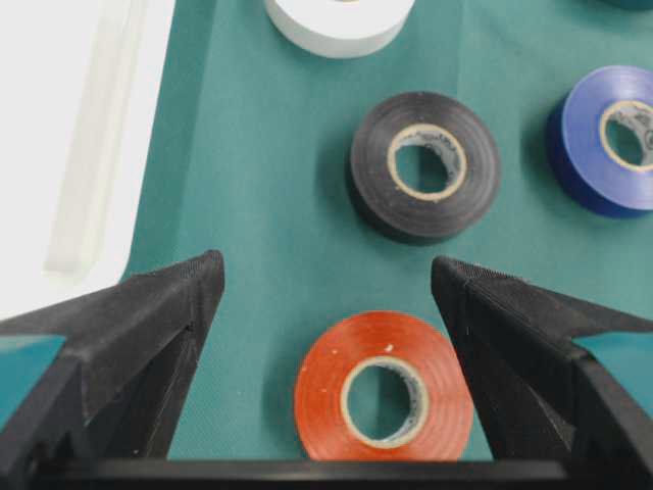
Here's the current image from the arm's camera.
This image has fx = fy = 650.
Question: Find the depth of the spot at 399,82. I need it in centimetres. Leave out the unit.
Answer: 31.9

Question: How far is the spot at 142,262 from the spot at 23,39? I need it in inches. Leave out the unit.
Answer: 4.6

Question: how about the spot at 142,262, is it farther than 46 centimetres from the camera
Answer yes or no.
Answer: no

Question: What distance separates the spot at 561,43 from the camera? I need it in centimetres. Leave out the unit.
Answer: 33.7

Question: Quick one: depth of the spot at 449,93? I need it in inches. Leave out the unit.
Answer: 12.6

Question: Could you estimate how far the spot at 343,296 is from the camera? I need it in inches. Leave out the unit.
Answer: 11.4

